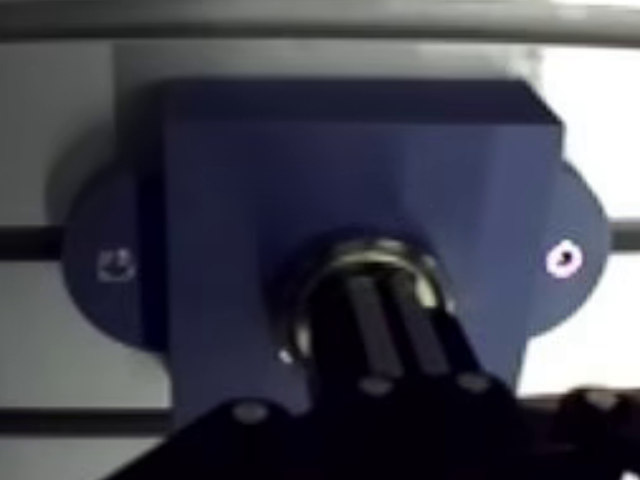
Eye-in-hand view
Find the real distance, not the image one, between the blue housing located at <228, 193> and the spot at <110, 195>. 0.029 m
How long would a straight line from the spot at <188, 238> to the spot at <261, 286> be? 0.017 m
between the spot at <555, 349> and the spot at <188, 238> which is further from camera the spot at <555, 349>
